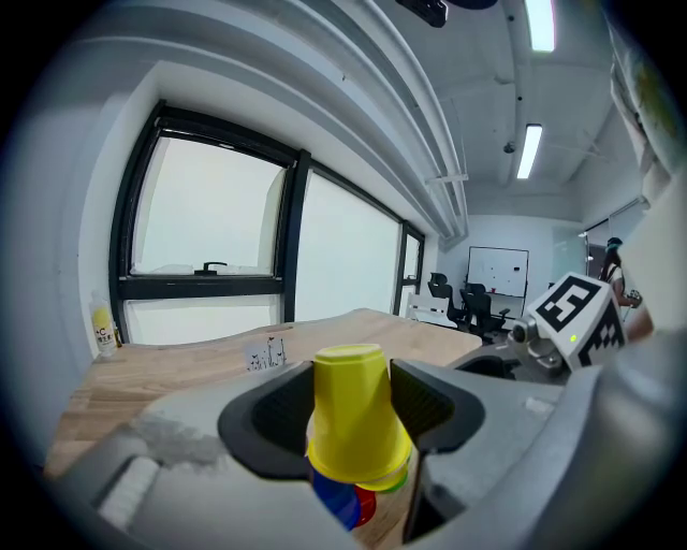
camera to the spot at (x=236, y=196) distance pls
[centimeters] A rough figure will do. 74cm
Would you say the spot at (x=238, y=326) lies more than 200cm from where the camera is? no
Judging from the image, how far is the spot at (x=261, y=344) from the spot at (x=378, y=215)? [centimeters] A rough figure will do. 177cm
